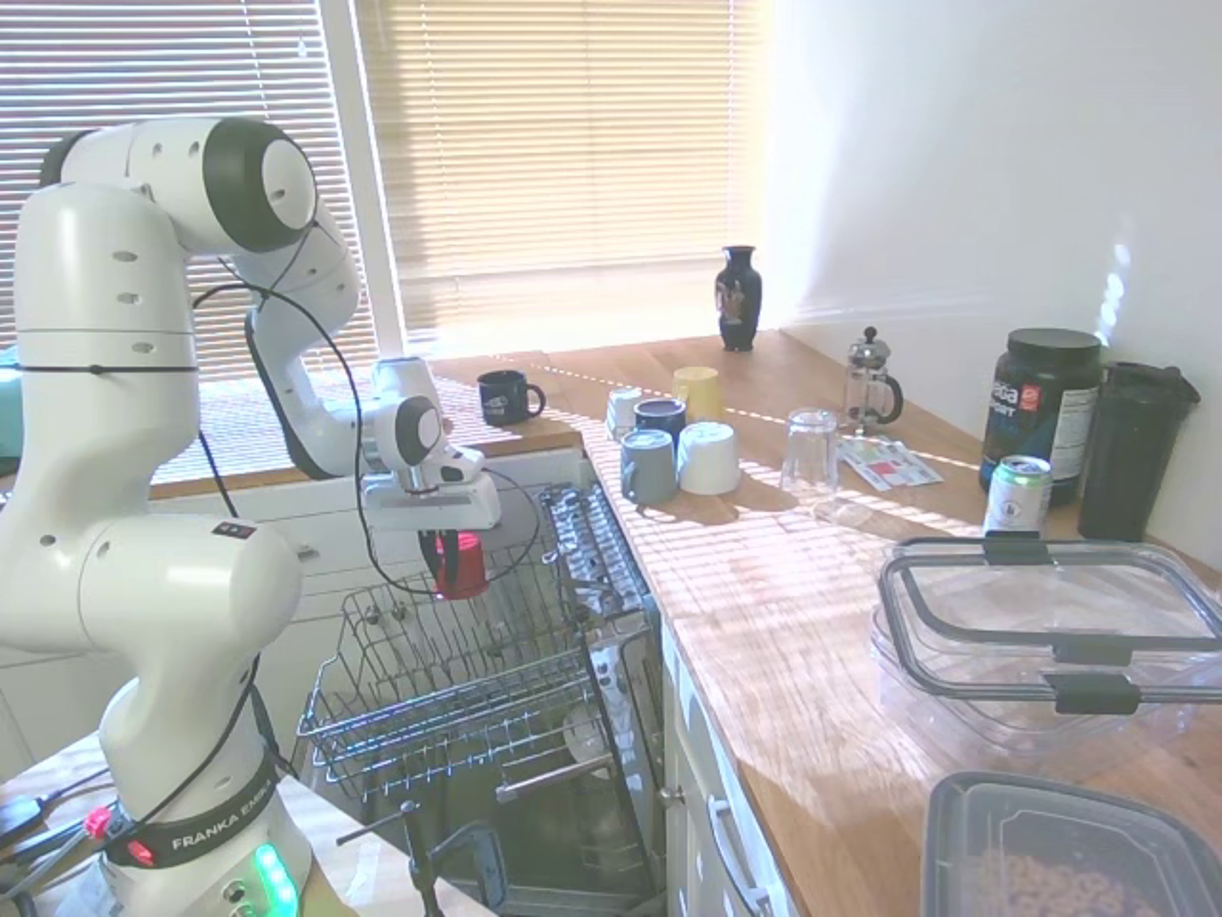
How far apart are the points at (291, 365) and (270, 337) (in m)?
0.044
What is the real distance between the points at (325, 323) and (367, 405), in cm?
17.1
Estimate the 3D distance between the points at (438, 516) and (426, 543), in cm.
5.7
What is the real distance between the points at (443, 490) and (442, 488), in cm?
0.9
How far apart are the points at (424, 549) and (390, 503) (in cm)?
8.6
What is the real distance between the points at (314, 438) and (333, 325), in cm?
19.2
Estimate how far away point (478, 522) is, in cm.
107.2
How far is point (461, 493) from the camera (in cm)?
106.2
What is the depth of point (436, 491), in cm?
106.6
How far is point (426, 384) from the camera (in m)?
1.026
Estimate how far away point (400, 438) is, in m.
0.919
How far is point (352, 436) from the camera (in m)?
0.918
